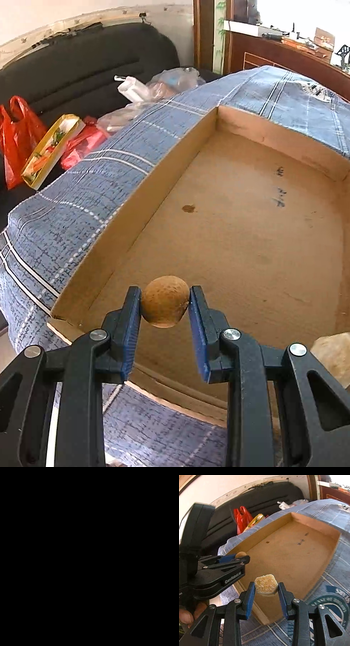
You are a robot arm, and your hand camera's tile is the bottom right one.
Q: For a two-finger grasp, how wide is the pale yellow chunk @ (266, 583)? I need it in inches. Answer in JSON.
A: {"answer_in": 1.2}
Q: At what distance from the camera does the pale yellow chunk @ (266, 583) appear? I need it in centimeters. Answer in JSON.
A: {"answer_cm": 11.3}
